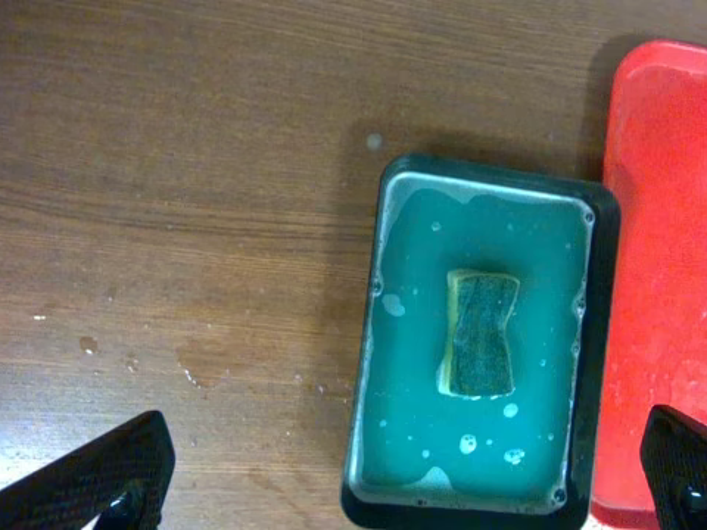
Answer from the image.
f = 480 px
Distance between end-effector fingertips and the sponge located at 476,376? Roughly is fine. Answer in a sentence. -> The gap between the jaw tips and the sponge located at 476,376 is about 11 inches.
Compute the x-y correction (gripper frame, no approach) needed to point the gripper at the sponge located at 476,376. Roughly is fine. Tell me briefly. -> Move 2 inches right and 6 inches down.
